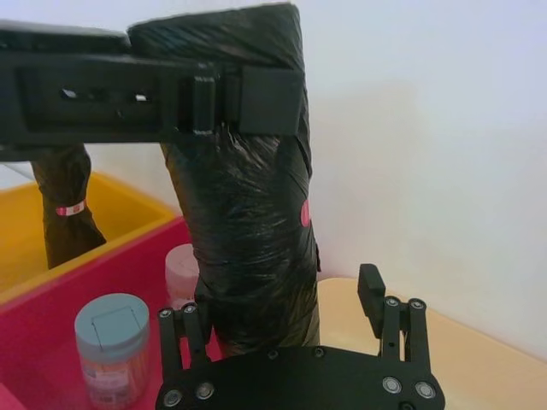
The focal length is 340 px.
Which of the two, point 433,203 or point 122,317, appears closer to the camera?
point 122,317

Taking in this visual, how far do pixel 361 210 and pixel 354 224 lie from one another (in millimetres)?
17

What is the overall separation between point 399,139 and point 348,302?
0.563 feet

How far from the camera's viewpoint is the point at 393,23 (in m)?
0.245

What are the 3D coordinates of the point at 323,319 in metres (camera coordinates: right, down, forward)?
(0.051, 0.121, 0.354)

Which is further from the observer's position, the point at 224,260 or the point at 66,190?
the point at 66,190

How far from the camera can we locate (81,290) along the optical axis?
30.1 cm

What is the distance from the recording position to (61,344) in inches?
11.84

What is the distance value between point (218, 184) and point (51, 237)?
12.94 inches

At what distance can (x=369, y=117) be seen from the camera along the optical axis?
28.1cm

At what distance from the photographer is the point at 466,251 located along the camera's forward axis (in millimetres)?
279

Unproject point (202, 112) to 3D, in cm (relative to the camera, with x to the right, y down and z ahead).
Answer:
(-1.9, -2.4, 8.6)

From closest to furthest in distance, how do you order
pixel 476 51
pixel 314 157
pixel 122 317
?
pixel 476 51, pixel 122 317, pixel 314 157

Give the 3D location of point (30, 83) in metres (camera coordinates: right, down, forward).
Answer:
(-0.053, -0.026, 0.072)

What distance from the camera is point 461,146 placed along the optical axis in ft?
0.822

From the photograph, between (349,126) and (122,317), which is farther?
(349,126)

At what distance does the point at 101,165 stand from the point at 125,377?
12.70 inches

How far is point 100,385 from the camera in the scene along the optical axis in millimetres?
244

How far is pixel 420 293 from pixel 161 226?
279 mm

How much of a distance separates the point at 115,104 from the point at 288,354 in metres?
0.091

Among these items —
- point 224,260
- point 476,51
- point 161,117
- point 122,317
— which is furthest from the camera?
point 122,317

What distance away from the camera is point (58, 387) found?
0.889ft

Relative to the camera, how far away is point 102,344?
0.225 metres
